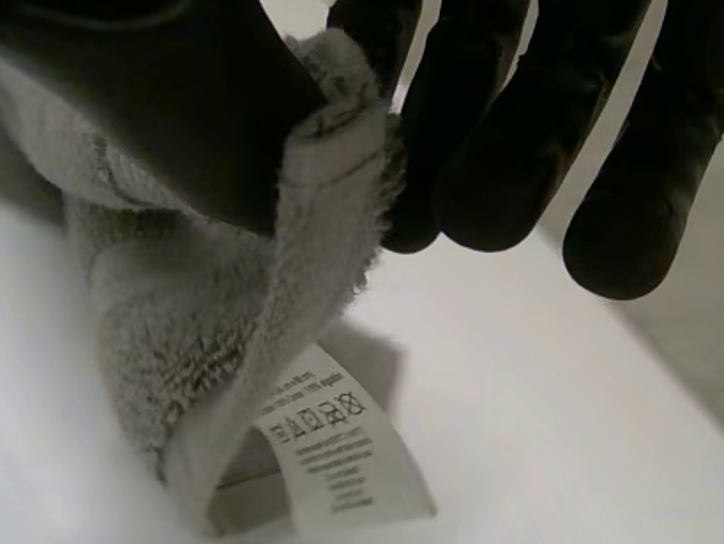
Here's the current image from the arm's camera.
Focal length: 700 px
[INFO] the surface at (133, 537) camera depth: 0.354 m
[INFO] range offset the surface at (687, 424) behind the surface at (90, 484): 0.234 m
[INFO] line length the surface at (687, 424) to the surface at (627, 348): 0.084 m
